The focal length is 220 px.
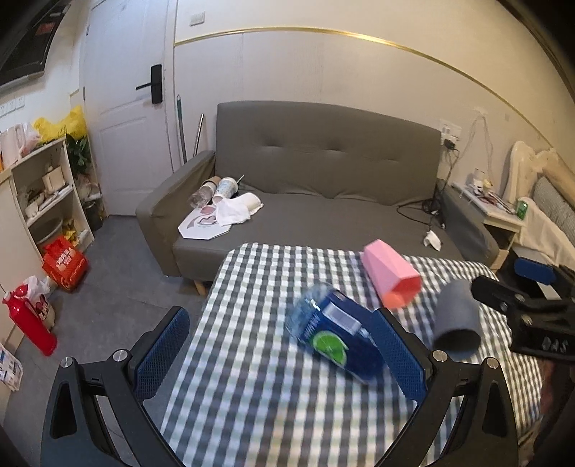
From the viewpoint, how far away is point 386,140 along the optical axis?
88.2 cm

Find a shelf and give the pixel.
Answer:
(47, 201)

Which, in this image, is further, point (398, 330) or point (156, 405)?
point (156, 405)

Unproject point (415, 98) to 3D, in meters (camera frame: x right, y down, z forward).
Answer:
(0.708, -0.773, 0.800)

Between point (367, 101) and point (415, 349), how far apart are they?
3.854ft

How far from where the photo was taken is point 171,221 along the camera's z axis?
0.75 metres

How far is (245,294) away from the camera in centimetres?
29.6

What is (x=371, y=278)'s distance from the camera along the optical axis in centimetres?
30.2

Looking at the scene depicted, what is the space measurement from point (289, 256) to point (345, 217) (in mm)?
596

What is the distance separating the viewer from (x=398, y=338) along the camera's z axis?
0.08 m

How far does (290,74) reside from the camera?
33.08 inches

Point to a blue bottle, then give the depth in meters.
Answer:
(338, 341), 0.186 meters

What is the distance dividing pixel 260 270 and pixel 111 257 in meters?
1.28

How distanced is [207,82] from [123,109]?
0.64m

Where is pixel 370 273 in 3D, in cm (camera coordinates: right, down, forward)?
(13.3, 3.9, 30.5)

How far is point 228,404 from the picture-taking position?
175 millimetres

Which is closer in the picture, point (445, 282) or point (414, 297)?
point (414, 297)

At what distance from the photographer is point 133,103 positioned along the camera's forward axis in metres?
0.94

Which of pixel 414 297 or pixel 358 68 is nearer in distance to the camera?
pixel 414 297
